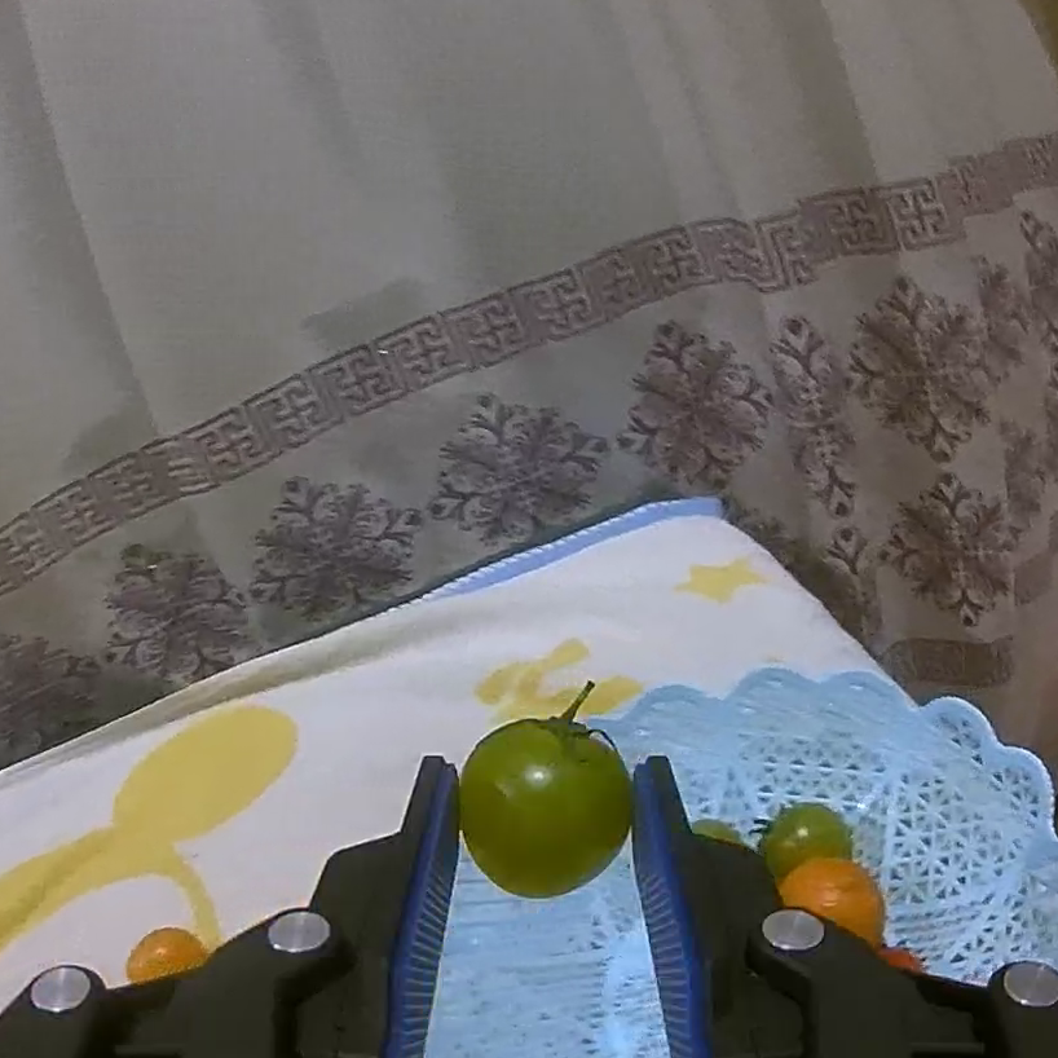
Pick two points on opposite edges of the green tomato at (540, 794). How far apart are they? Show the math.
Real size ≈ 3.0 cm
Opposite edges: (513, 721), (576, 889)
Size in the image = √((576 − 513)² + (889 − 721)²) = 179 px
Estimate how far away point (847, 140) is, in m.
0.460
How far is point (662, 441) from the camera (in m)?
0.620
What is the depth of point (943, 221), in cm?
47.1
